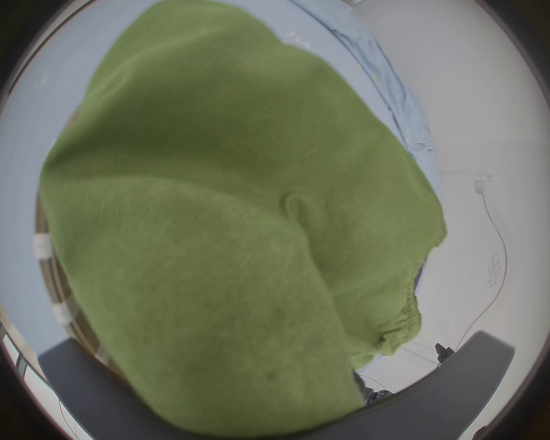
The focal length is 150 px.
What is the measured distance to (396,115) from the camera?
33.1 centimetres
